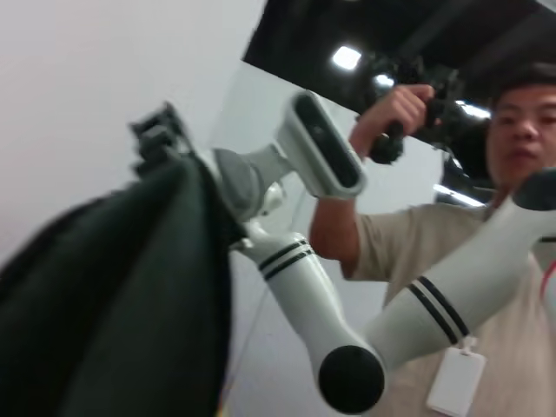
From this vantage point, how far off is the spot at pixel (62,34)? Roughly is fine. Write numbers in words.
Eighty-two centimetres.
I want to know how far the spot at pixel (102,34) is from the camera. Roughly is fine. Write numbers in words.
Eighty-five centimetres.
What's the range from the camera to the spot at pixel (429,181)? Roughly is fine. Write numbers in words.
One hundred sixty-five centimetres.
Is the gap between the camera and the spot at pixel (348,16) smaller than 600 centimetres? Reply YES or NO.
YES.
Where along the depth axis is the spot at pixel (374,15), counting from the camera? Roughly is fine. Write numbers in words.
Three hundred seventy-four centimetres.
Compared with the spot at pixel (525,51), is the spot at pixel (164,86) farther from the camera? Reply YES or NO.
NO.
